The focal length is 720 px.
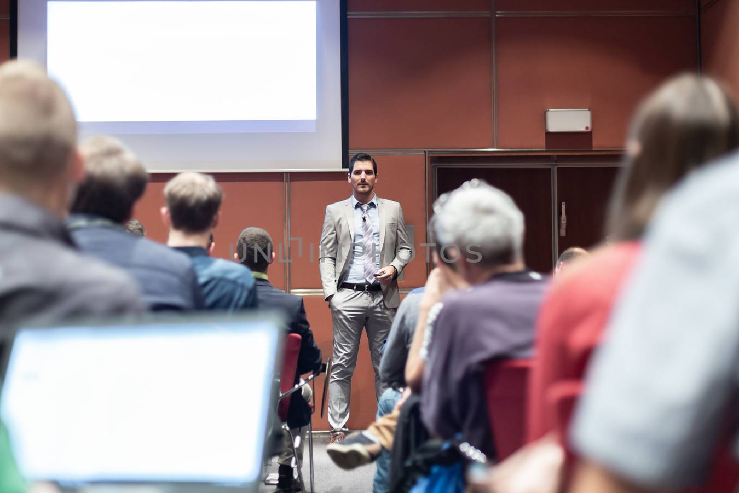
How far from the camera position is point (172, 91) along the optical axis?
5.63 m

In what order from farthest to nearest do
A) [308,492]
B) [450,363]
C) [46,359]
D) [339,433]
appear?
[339,433] → [308,492] → [450,363] → [46,359]

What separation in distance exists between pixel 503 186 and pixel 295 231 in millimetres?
1804

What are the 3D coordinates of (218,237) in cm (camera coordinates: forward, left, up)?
(566, 120, 7)

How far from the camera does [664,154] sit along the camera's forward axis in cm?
98

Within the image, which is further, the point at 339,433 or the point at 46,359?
the point at 339,433

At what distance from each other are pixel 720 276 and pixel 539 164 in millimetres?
5771

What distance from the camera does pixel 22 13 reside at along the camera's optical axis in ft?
18.2

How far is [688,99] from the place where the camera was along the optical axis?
0.99 meters

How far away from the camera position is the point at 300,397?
359 centimetres

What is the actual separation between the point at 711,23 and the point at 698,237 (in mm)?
6069

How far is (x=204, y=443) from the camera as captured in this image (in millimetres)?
936

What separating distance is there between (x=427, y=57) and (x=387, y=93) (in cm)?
44

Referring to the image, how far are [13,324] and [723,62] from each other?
5749mm

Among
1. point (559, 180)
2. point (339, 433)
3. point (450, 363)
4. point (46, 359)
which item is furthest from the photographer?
point (559, 180)

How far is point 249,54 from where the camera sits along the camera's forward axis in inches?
223

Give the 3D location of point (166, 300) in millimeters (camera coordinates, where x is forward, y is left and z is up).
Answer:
(1688, 483, -127)

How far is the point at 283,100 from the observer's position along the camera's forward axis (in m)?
5.66

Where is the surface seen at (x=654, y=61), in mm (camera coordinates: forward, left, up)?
(5870, -2316, 1506)

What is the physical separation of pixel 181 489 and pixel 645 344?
680mm

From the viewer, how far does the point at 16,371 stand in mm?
933

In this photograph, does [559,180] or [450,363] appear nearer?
[450,363]
